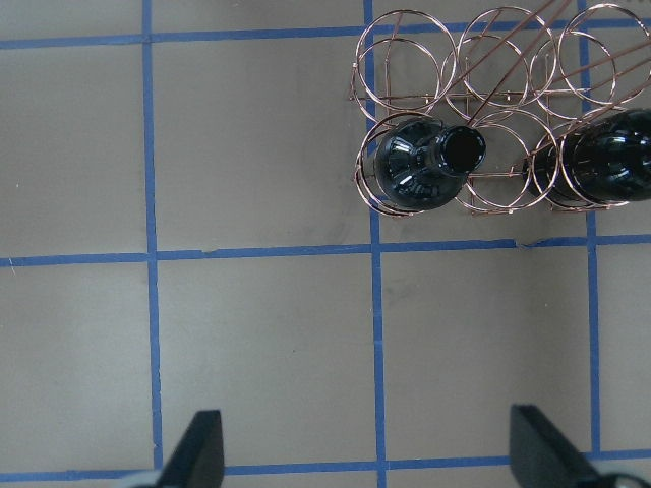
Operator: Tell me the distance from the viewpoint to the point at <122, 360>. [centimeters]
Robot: approx. 52.1cm
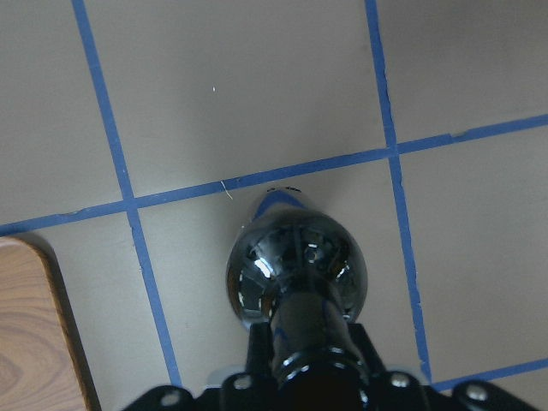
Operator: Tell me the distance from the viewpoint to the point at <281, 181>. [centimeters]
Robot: approx. 36.2cm
